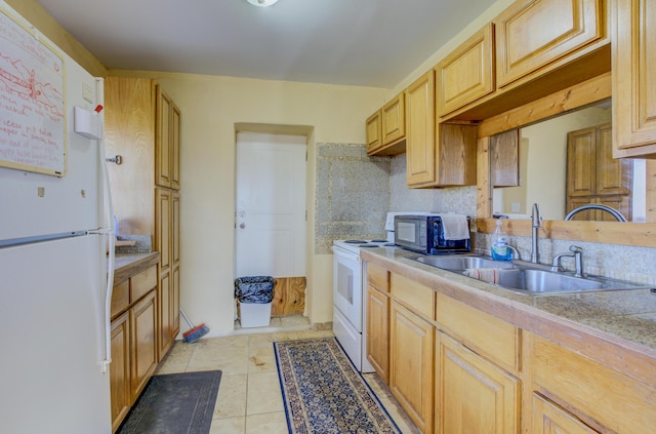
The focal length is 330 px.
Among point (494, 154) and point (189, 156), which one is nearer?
point (494, 154)

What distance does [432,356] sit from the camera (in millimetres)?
1509

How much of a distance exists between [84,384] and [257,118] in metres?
2.52

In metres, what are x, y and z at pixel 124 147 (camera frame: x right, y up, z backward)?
(-1.42, 0.49, -2.28)

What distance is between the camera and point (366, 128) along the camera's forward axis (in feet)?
10.8

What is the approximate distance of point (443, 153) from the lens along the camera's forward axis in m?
2.06

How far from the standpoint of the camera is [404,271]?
1722mm

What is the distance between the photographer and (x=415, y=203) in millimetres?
2854

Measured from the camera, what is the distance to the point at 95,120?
3.80 feet

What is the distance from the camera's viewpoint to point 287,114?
3.16 meters

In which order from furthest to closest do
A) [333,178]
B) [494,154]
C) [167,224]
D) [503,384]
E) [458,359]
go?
1. [333,178]
2. [167,224]
3. [494,154]
4. [458,359]
5. [503,384]

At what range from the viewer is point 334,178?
3215mm

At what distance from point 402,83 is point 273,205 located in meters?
1.79

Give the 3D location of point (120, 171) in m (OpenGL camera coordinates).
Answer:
(-1.45, 0.31, -2.27)

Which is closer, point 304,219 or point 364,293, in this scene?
point 364,293

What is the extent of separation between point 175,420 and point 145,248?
1.11m

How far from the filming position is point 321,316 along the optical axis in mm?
3250

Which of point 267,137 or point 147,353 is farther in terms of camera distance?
point 267,137

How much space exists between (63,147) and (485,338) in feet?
5.03

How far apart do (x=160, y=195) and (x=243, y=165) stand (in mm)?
1176

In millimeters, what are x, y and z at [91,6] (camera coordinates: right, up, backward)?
(-1432, 1274, -1975)

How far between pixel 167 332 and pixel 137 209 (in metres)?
1.00

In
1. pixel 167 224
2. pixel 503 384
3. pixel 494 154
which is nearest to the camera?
pixel 503 384
